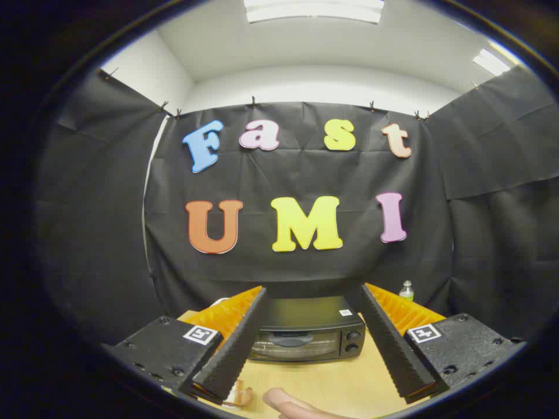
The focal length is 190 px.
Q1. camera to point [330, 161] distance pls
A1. Around 1016 mm.

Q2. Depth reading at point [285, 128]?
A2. Around 1090 mm.

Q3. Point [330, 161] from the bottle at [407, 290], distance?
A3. Around 840 mm.

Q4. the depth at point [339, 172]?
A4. Around 994 mm.

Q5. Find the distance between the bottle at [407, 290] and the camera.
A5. Around 536 mm.

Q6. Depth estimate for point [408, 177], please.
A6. Around 916 mm.

